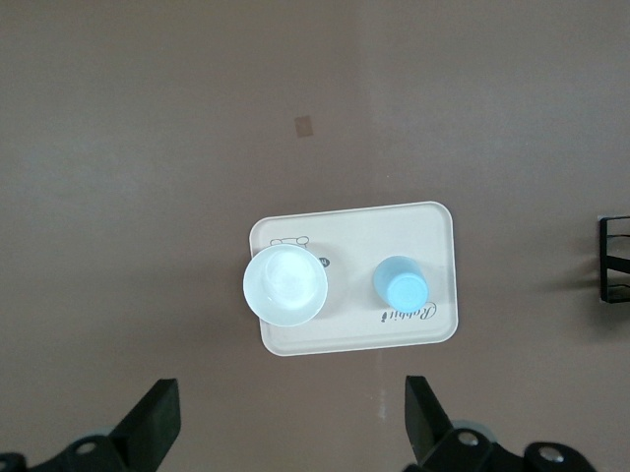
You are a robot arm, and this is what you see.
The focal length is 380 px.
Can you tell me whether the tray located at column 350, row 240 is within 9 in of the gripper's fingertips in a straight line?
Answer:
no
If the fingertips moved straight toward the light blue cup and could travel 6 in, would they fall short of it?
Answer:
yes
